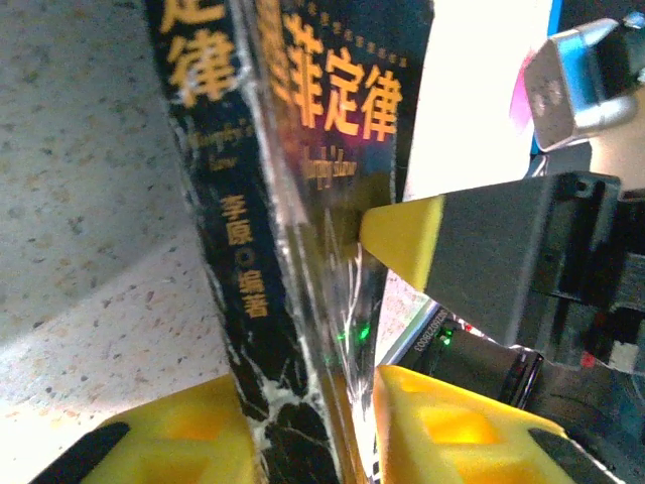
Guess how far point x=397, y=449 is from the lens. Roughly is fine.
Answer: The depth is 7 centimeters.
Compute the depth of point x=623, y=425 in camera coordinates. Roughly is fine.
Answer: 23 centimeters from the camera.
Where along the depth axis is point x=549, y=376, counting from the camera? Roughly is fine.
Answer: It's about 26 centimeters away.
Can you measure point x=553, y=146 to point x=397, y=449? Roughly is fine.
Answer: They're about 17 centimeters apart.
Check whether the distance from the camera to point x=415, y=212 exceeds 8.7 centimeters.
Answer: Yes
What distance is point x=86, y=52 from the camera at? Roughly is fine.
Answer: Its depth is about 9 centimeters.
